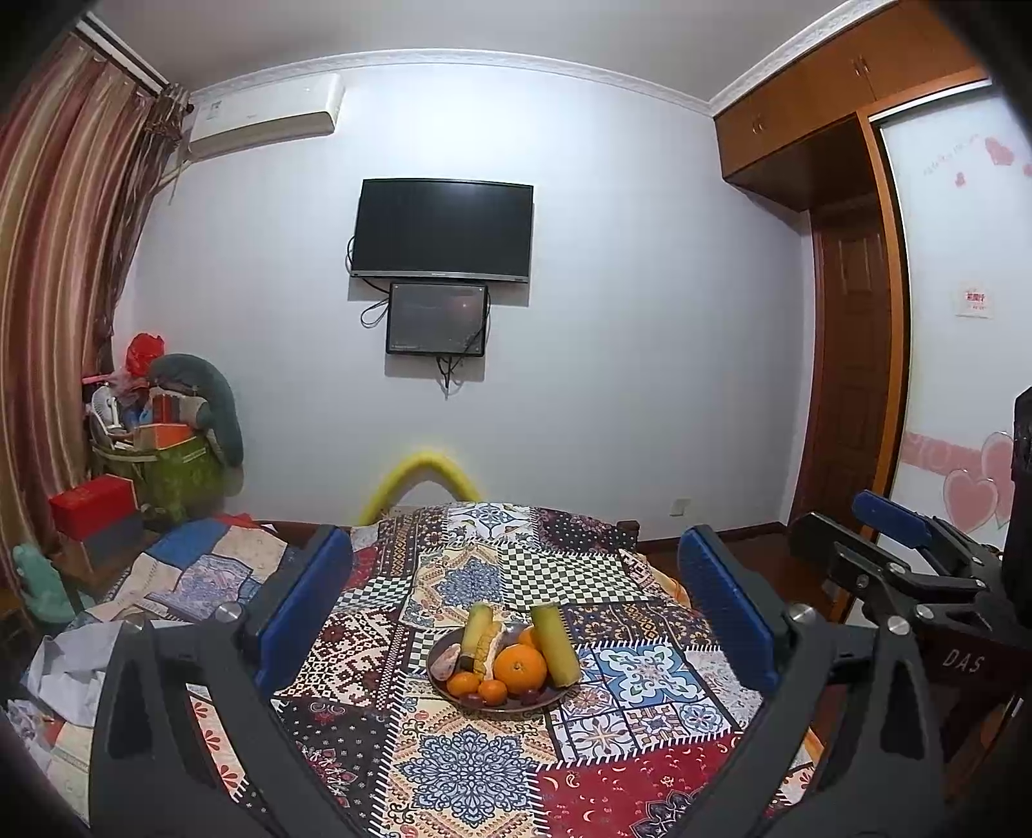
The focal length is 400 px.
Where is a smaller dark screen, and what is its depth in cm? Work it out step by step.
Location: (437, 320)
Edges: (387, 315), (487, 322)
Size in pixels = √((487 - 387)² + (322 - 315)²) = 100 px
True size ≈ 40.1 cm
Distance from the camera = focal length · true size / size in pixels = 400 · 40.1 / 100 = 160.4 cm
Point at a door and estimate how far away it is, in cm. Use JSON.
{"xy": [845, 381], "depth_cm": 158.0}
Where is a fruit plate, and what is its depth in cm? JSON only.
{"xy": [510, 704], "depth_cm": 36.6}
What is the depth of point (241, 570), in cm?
78.2
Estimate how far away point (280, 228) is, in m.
1.39
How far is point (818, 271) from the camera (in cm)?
171.0
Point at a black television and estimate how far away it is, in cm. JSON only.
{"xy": [442, 229], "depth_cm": 145.2}
